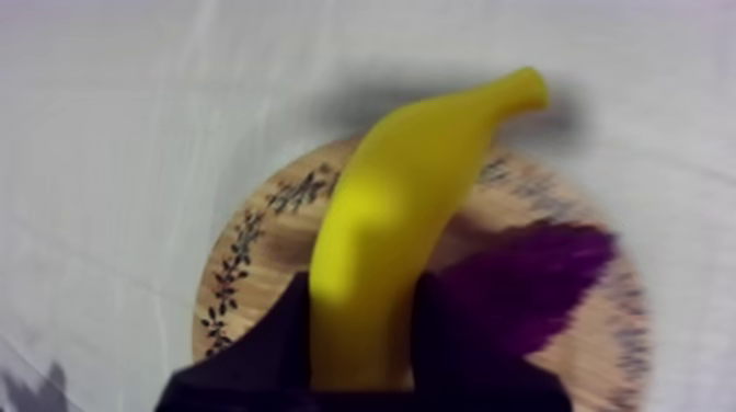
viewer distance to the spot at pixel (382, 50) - 10.1 in
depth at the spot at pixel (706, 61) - 8.3 in
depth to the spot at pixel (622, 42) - 8.8 in
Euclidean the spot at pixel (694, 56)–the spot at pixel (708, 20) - 1.4 in
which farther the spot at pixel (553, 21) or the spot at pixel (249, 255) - the spot at pixel (249, 255)
